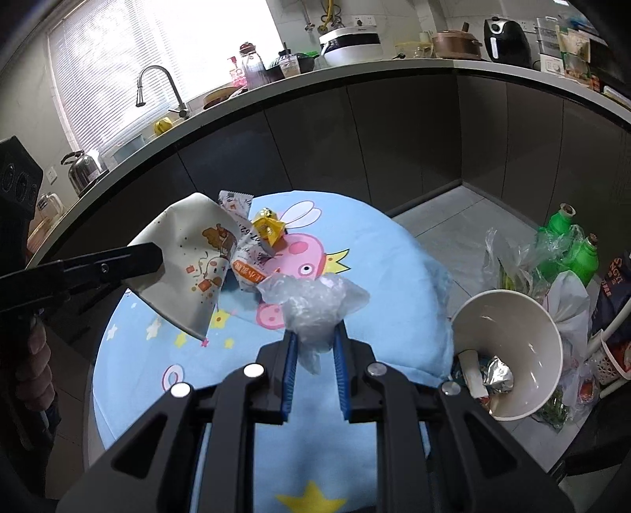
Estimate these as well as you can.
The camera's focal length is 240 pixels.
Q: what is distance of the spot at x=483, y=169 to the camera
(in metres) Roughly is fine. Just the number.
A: 1.05
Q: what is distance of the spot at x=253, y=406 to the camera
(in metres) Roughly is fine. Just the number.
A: 0.07
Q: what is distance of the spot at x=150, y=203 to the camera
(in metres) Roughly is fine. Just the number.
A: 0.74
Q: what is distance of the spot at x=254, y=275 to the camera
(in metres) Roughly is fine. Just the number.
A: 0.26
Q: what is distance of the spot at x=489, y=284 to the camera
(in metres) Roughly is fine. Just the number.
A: 0.71
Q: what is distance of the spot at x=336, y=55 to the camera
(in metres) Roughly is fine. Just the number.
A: 0.84
